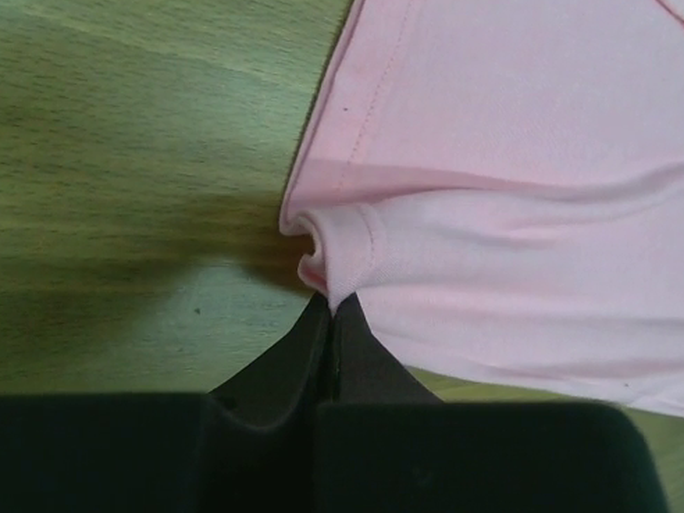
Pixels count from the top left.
quick q: the point at <351, 25> farther from cam than the point at <542, 317>?

no

quick q: the point at <383, 292> farther from cam than the point at <528, 356>?

no

quick q: the point at <292, 225> farther from cam than the point at <42, 373>?

yes

Let me know the depth of the point at <356, 132>.

0.181 m

